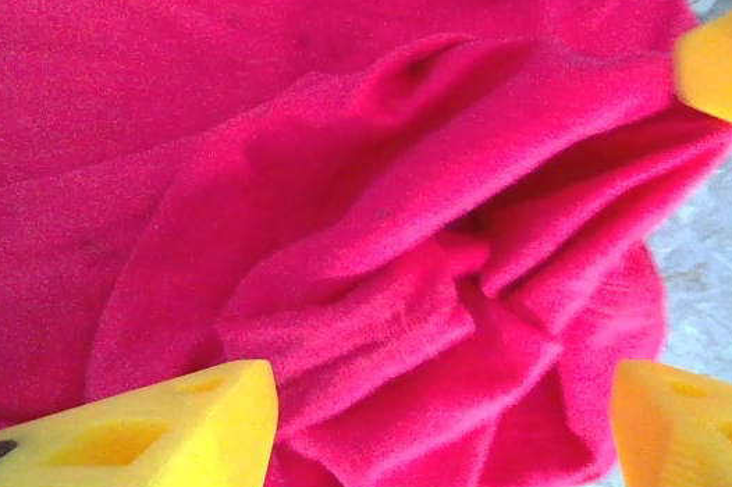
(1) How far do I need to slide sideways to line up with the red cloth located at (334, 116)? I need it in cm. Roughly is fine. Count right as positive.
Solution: -3
